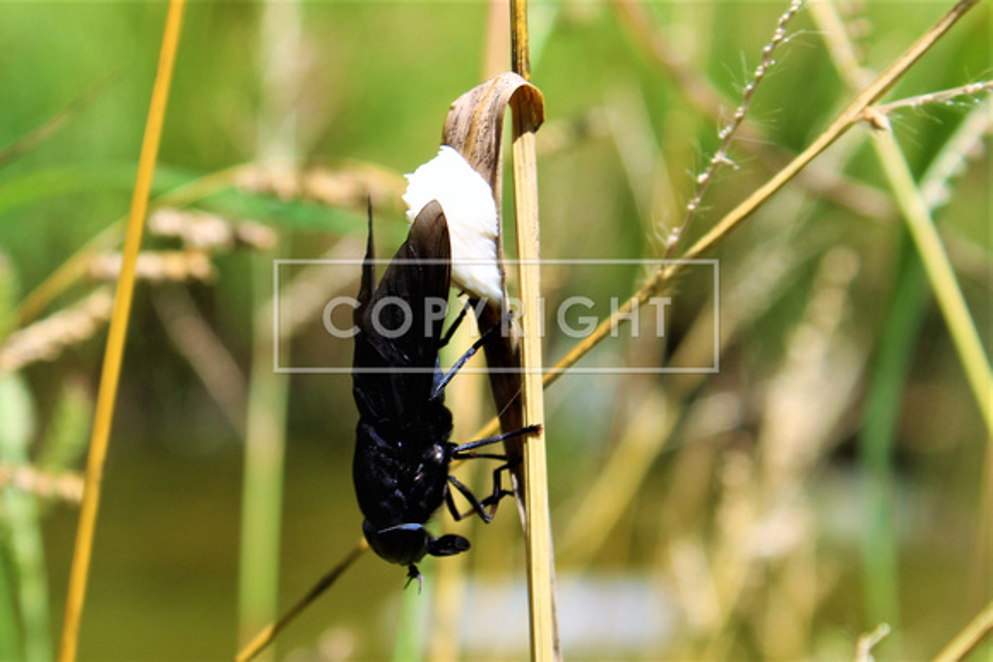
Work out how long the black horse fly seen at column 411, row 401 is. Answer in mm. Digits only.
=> 27
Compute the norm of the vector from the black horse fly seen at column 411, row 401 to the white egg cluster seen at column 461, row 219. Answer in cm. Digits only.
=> 2.0
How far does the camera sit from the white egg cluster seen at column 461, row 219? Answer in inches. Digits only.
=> 3.4
